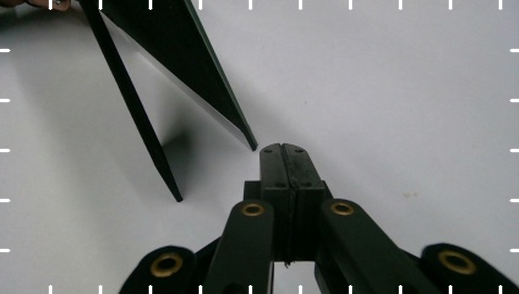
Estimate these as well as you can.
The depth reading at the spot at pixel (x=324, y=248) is 2.9 in.
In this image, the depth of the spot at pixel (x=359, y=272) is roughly 2.0 in.
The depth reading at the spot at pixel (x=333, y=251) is 2.5 in.
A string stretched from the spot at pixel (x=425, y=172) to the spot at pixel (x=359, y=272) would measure 5.7 in.
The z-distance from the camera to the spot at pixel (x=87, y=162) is 7.3 in.
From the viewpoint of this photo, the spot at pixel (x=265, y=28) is 9.8 in away.
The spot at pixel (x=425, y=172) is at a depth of 6.6 in.
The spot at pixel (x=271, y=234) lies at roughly 2.4 in from the camera.
